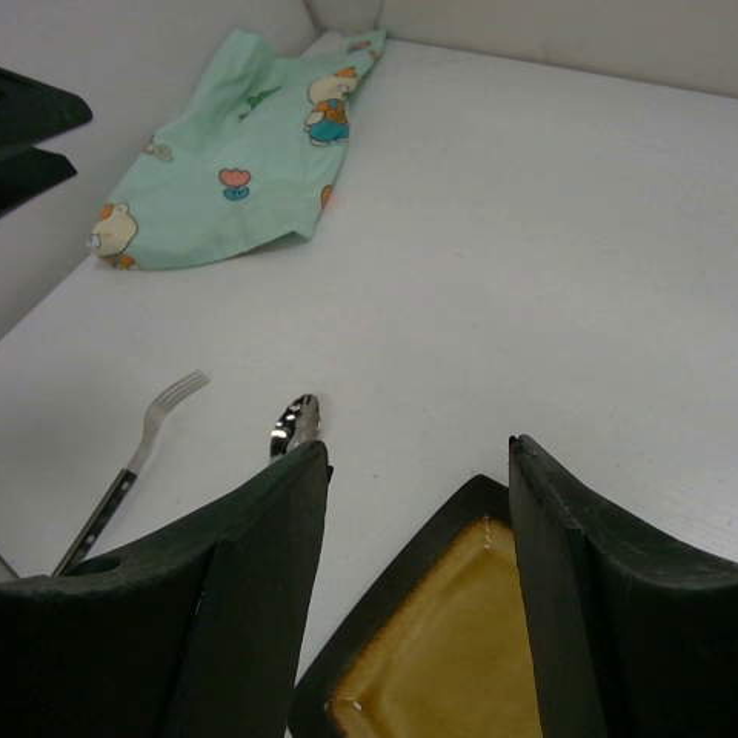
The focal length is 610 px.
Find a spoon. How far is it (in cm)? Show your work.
Location: (289, 423)
Edge pixels: (270, 437), (319, 411)
Apparent size = √((319 - 270)² + (437 - 411)²) = 55 px
Physical size ≈ 4.3 cm
Distance from the camera = focal length × physical size / apparent size = 610 × 4.3 / 55 = 47.7 cm
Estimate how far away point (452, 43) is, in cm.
71.1
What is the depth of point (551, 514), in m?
0.10
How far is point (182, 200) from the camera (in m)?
0.67
